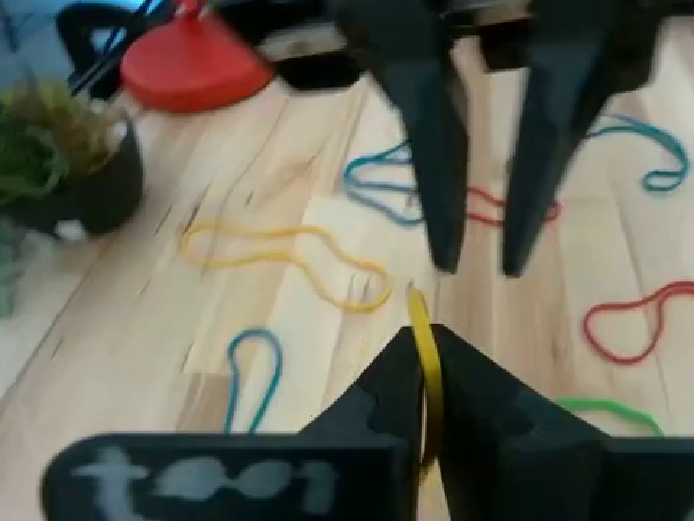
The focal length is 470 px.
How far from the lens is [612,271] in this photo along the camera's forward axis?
281 millimetres

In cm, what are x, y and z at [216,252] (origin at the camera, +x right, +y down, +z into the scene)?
(-8.8, -0.5, 32.6)

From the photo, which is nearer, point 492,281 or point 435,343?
point 435,343

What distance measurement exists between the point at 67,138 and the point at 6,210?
6.2cm

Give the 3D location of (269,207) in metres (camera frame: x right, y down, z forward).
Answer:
(-0.056, -0.039, 0.350)

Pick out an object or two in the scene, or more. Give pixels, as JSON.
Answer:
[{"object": "yellow band", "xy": [428, 363]}]

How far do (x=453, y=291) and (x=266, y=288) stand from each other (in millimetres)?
117

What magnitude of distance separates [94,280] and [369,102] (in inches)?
10.58

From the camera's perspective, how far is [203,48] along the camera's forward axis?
47.1 cm

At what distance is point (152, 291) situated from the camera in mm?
308

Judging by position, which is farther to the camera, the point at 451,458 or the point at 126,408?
the point at 126,408

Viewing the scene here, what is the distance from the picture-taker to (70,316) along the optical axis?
0.302 meters

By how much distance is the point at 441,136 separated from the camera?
121 mm

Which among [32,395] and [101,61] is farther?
[101,61]

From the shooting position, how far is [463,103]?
0.470 feet

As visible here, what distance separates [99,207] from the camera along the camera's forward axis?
0.320 metres

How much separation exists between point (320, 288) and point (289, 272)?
0.97 inches

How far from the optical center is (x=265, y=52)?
0.171 m
